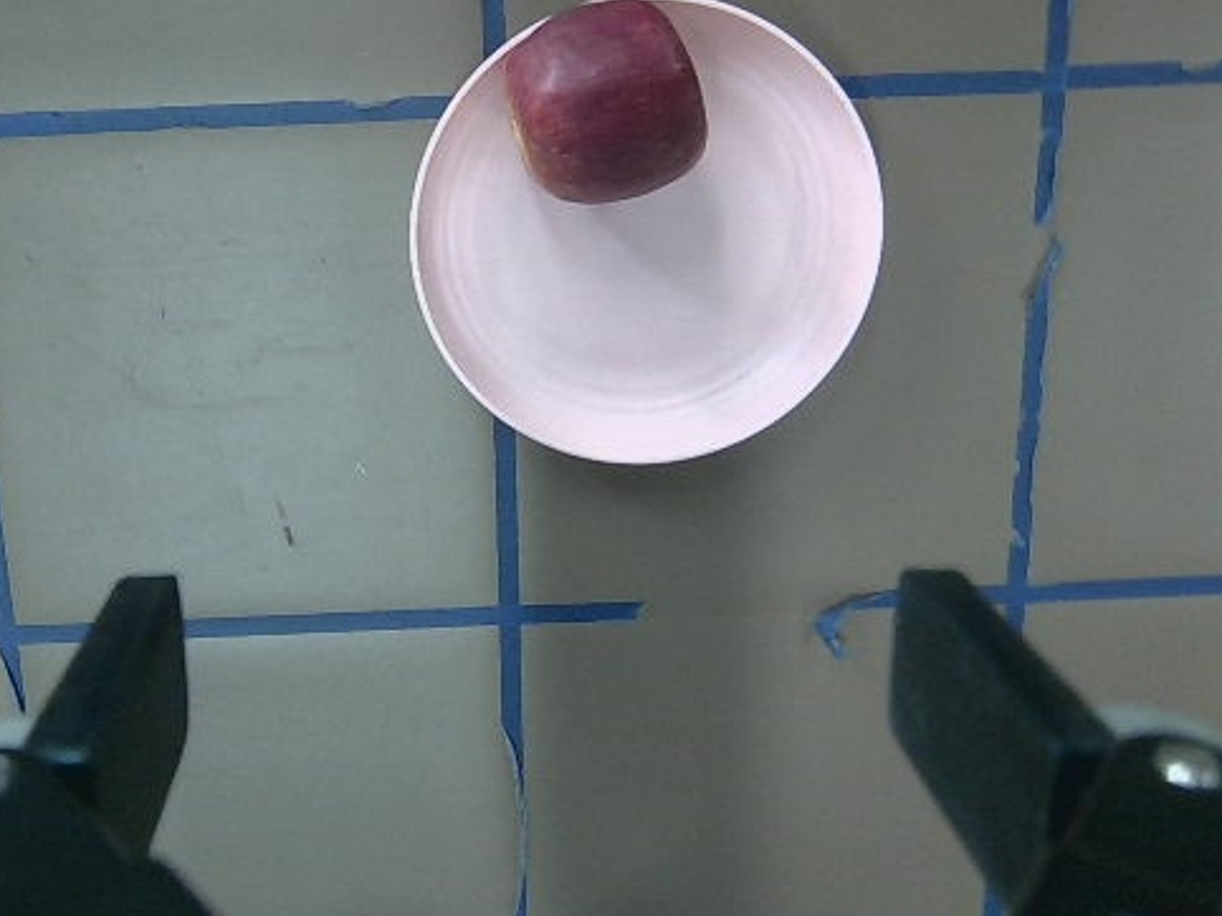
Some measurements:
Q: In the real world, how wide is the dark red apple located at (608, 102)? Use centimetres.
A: approx. 6.8 cm
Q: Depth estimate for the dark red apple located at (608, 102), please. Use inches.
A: approx. 16.9 in
